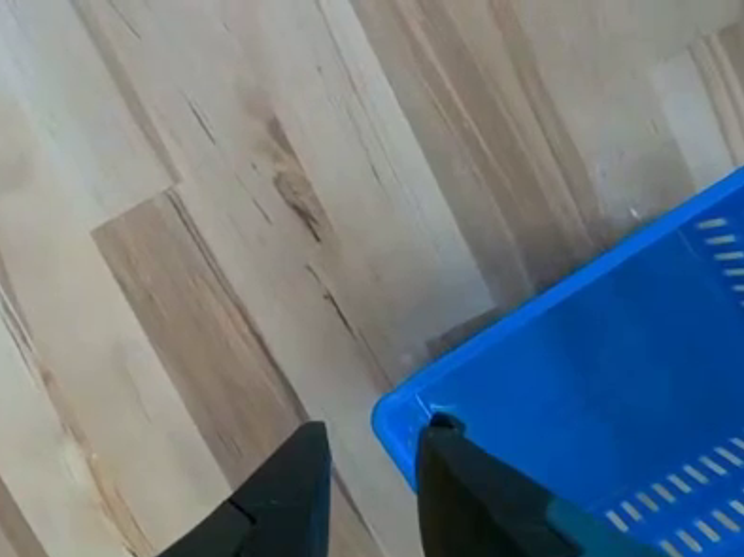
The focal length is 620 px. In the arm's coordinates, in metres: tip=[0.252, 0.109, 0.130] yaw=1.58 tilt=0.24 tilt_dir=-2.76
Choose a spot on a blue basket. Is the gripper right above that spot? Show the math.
Blue basket: pixel (648, 378)
Where the gripper would land: (374, 341)
Error right in the picture ≈ 0.111 m
Error up in the picture ≈ -0.015 m
Picture right, in the arm's axes = (cos(yaw), sin(yaw)) = (cos(1.58), sin(1.58)) = (-0.009, 1.000)
Picture up, in the arm's axes = (-sin(yaw), cos(yaw)) = (-1.000, -0.009)
Move = error right × picture right + error up × picture up = 0.111 × (-0.009, 1.000) + (-0.015) × (-1.000, -0.009) = (0.014, 0.111) m
Goal = tip + move = (0.252, 0.109) + (0.014, 0.111) = (0.266, 0.220) m
Length of the move = √(0.014² + 0.111²) = 0.112 m
Lined up (within 0.02 m)? 0.112 ≥ 0.02, so no
